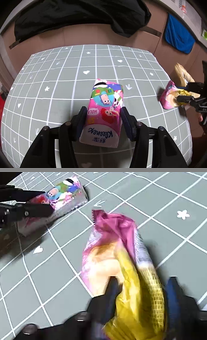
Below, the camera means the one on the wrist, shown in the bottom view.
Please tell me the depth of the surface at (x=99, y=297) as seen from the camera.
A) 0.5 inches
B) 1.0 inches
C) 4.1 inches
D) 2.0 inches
C

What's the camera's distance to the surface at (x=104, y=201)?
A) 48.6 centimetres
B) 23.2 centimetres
B

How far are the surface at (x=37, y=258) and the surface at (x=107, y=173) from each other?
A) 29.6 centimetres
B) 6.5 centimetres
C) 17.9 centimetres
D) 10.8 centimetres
C

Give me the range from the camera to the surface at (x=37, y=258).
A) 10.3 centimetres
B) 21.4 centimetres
B

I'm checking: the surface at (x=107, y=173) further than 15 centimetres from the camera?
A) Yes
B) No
A

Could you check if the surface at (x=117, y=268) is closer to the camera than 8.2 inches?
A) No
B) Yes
B

